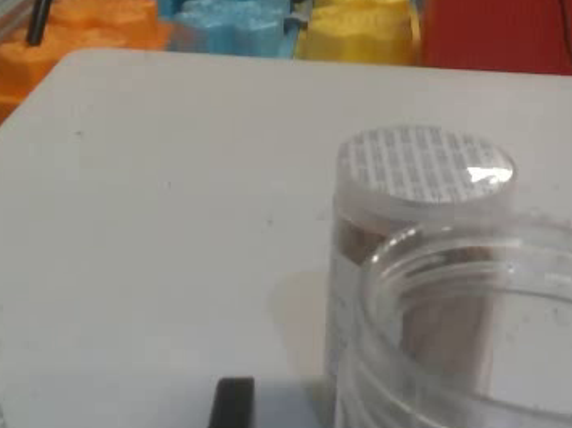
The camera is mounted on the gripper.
The depth of pixel (63, 224) exceeds that of pixel (205, 356) by 4 inches.
Looking through the camera, pixel (139, 269) is about 19 inches away.
Measured from the camera, pixel (526, 18) is 39 inches away.
